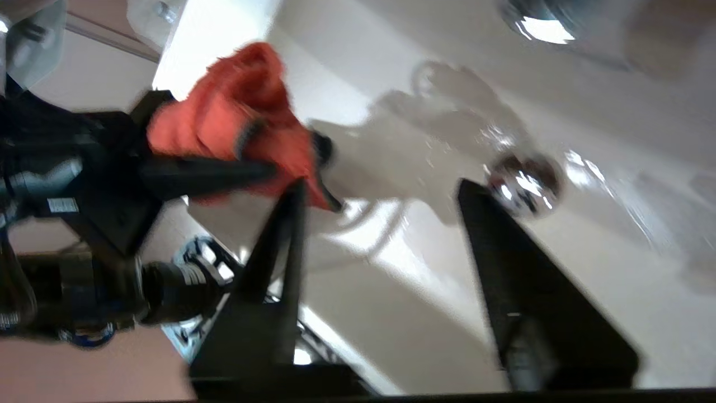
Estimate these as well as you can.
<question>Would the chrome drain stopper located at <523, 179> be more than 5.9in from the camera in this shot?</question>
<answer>Yes</answer>
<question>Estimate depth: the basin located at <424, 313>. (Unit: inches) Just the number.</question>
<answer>15.5</answer>
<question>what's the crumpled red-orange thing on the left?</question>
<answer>a cloth</answer>
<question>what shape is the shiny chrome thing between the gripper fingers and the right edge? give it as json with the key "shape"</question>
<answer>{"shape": "round"}</answer>
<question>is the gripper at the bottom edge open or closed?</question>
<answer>it's open</answer>
